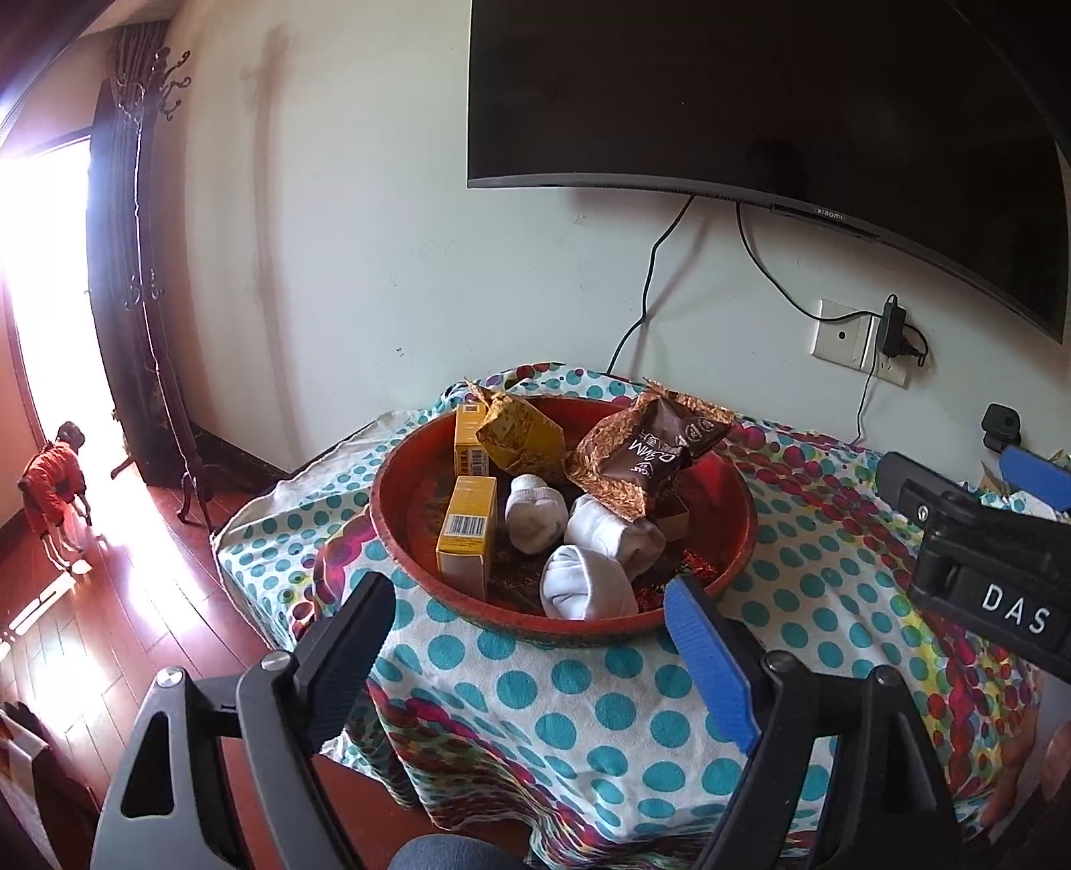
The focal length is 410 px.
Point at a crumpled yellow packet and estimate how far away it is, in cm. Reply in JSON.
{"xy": [519, 436], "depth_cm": 37.1}
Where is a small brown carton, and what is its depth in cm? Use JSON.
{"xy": [673, 519], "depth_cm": 31.5}
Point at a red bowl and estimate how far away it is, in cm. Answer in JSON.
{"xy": [402, 469], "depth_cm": 37.5}
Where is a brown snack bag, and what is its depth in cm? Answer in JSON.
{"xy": [653, 456], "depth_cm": 30.4}
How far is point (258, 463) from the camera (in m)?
1.378
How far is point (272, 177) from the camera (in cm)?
73.7
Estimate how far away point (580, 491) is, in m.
0.380
